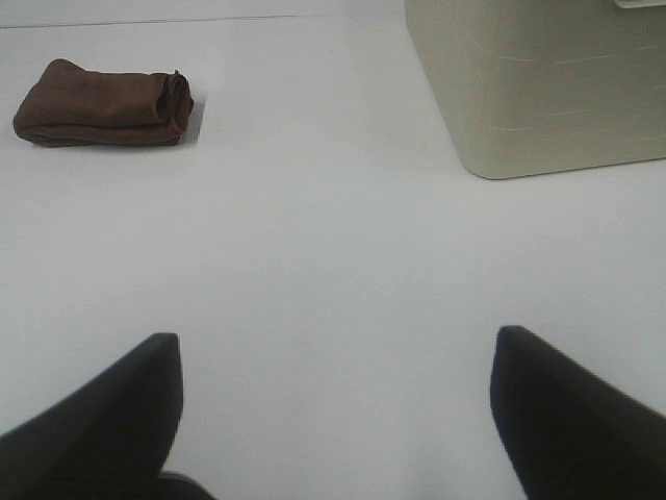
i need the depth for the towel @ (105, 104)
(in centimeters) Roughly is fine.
The towel @ (105, 104) sits about 48 cm away.
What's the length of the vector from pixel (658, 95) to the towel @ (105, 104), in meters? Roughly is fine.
I'd say 0.46 m.
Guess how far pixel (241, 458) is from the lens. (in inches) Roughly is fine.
13 in, roughly.
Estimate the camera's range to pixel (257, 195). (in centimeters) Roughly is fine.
I'd estimate 45 cm.
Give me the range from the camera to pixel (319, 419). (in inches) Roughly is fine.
The depth is 13 in.
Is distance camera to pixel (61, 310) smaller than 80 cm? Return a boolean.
True
